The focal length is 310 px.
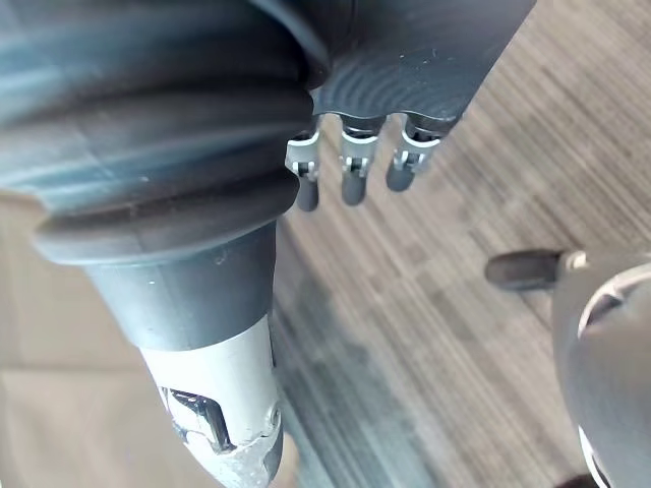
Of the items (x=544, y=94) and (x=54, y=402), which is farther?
(x=544, y=94)

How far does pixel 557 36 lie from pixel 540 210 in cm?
30.5

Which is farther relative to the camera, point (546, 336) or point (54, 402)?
point (546, 336)

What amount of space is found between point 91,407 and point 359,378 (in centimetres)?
46.2

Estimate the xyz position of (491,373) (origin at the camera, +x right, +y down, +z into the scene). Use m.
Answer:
(0.299, 0.202, 0.520)

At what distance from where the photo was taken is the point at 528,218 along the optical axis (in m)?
0.511

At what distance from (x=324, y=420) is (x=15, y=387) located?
20.88 inches

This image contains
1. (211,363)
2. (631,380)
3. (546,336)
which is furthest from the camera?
(546,336)

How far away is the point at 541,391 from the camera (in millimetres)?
489

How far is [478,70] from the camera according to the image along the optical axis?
8.0 cm

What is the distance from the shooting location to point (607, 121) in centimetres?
47.4

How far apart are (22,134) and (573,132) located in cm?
66.9

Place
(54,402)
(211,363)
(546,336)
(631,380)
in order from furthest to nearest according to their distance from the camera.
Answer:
(546,336) > (54,402) > (631,380) > (211,363)

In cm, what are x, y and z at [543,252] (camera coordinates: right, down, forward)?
(37.2, -0.4, 49.9)

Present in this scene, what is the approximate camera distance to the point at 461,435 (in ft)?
1.741

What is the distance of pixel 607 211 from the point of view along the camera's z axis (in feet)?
1.525

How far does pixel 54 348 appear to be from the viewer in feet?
0.908

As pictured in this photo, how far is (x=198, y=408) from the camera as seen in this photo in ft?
0.216

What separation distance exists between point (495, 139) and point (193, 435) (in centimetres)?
63.3

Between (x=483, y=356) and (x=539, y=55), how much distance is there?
1.737ft

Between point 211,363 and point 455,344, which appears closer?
point 211,363

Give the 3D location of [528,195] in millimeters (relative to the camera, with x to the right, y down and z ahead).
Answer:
(357, -100, 513)

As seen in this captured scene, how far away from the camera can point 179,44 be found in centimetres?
4.0
